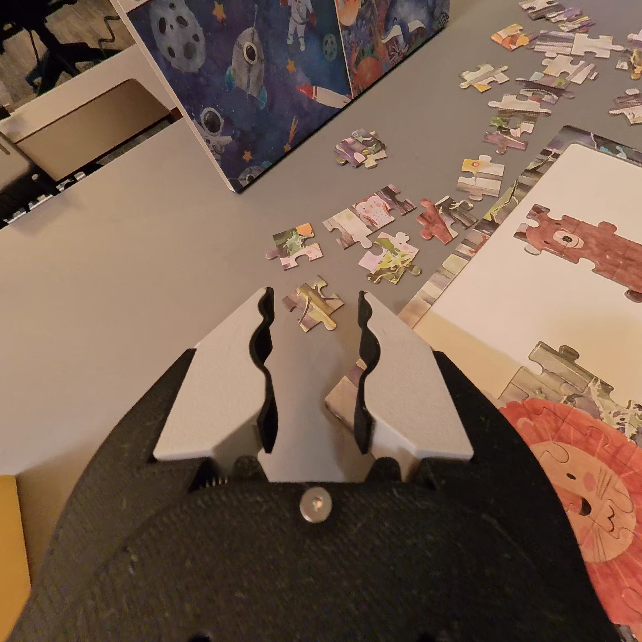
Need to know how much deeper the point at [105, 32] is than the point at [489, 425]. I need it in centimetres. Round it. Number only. 173
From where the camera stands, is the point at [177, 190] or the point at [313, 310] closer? point at [313, 310]
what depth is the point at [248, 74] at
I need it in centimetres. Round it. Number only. 20
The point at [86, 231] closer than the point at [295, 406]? No
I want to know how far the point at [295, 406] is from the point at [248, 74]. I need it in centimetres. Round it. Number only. 24
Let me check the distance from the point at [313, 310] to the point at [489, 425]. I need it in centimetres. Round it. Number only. 13
